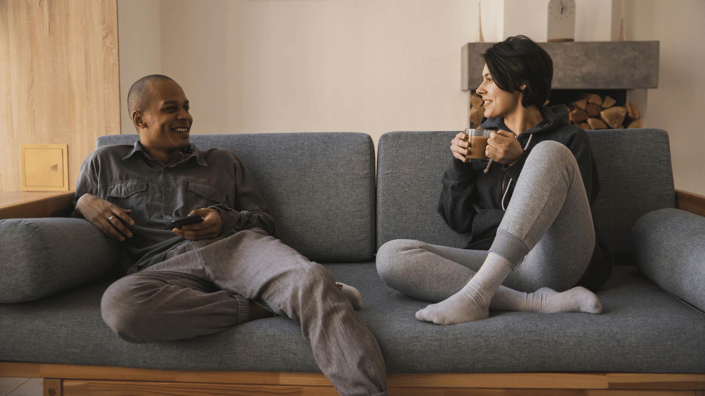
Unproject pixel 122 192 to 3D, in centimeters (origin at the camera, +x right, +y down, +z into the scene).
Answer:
(-68, -2, 165)

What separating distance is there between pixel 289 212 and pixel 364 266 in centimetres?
30

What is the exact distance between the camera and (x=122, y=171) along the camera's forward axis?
1677 mm

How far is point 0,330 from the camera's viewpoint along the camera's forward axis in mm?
1311

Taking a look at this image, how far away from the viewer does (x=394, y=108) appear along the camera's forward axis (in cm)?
398

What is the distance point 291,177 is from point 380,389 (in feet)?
2.85

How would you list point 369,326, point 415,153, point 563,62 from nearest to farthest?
1. point 369,326
2. point 415,153
3. point 563,62

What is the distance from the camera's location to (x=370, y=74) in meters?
3.96

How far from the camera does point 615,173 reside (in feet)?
5.81

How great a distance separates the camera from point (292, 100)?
13.1 feet

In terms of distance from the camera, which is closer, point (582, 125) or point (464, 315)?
point (464, 315)

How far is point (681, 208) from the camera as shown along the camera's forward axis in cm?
175

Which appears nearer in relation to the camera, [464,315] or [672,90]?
[464,315]

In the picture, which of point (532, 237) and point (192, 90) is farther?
point (192, 90)

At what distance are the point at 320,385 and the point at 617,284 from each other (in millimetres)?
887

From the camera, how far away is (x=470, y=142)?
150 centimetres

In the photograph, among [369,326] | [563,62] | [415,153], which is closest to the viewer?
[369,326]

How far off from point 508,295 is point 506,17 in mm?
2728

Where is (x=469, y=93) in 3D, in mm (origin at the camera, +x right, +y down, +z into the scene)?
(767, -689, 3689)

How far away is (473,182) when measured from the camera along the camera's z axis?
5.61ft

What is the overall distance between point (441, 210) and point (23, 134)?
2.73 m

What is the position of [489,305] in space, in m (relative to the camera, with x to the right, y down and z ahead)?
(0.33, 0.26, 1.37)

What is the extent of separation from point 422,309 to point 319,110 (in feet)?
9.27
